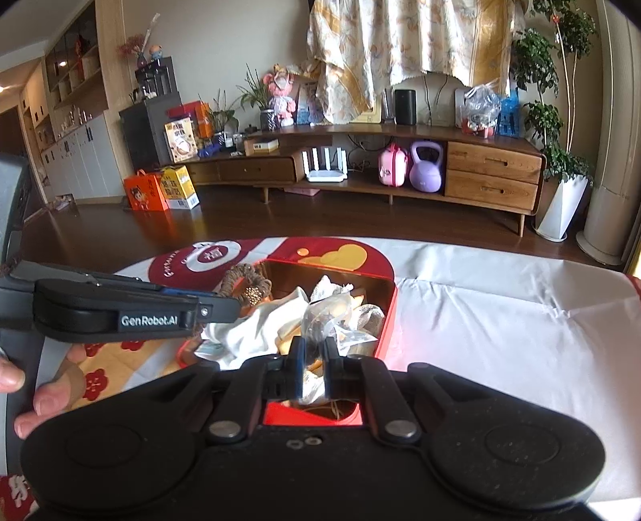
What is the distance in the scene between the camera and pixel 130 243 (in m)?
1.74

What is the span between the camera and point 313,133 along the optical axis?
1.48 meters

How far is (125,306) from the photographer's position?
4.21 inches

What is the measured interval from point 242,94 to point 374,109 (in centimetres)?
95.0

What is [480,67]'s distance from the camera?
3.519ft

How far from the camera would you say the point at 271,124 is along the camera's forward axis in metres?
1.63

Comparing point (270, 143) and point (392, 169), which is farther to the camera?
point (270, 143)

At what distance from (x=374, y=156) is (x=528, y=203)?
944mm

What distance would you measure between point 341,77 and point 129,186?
1.87m

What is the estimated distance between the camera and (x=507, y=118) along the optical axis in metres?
1.20

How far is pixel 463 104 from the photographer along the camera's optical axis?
1268mm

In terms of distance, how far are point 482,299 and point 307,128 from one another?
149.5 centimetres

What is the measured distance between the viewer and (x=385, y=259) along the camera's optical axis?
0.45m

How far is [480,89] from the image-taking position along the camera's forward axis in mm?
1089

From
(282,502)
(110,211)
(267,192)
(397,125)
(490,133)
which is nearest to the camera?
(282,502)

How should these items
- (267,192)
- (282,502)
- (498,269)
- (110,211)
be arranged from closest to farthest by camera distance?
(282,502), (498,269), (267,192), (110,211)

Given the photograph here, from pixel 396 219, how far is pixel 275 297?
1.28m

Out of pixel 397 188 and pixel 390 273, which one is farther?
pixel 397 188

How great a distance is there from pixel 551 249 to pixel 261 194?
184.6 cm

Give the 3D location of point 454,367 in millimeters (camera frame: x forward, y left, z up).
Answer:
(282, -149, -100)

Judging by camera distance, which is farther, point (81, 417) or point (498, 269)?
point (498, 269)

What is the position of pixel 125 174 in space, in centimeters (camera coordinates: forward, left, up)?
(231.2, 179.0, 93.7)

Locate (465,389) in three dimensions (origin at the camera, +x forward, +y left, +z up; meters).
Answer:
(0.071, -0.042, -0.032)
